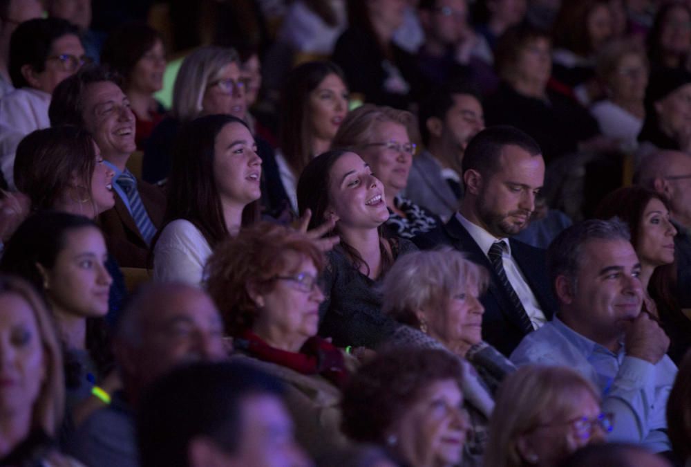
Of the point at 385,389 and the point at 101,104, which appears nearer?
the point at 385,389

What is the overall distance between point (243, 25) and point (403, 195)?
12.2 ft

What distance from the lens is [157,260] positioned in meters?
6.82

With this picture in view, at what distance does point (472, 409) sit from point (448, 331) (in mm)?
339

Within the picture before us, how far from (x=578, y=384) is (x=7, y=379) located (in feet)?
5.04

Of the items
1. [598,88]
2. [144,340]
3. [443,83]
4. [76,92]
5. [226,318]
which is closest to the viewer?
[144,340]

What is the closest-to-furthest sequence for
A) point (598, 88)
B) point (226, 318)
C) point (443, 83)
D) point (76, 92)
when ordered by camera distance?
point (226, 318), point (76, 92), point (443, 83), point (598, 88)

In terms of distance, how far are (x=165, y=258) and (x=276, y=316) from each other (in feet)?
3.81

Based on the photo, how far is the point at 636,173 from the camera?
9.50 metres

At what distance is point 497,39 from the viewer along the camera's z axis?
14281 millimetres

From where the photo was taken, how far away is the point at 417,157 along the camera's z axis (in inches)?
418

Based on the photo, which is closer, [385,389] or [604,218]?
[385,389]

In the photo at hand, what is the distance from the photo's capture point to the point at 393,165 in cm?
892

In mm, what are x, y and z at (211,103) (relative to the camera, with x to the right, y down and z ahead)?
(-533, -518, 9461)

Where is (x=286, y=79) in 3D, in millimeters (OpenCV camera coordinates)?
(-254, -662, 10195)

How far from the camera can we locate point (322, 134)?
32.2 feet

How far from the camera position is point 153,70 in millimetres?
10023

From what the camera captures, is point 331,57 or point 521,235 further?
point 331,57

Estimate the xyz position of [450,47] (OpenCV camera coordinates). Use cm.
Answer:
(61, -107, 1365)

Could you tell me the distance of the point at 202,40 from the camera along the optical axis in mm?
13141

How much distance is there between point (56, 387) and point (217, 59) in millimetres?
5341

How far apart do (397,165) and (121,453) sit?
4427mm

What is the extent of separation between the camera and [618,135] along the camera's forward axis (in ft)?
41.7
